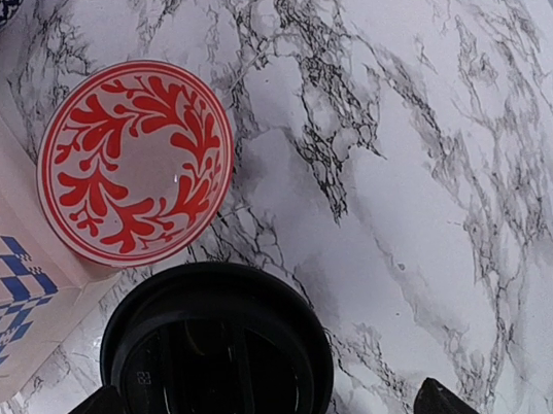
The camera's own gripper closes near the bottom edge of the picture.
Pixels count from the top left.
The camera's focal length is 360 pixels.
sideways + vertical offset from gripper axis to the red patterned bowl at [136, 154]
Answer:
Left by 8.5 cm and up by 3.6 cm.
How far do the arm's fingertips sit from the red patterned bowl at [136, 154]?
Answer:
18.2 cm.
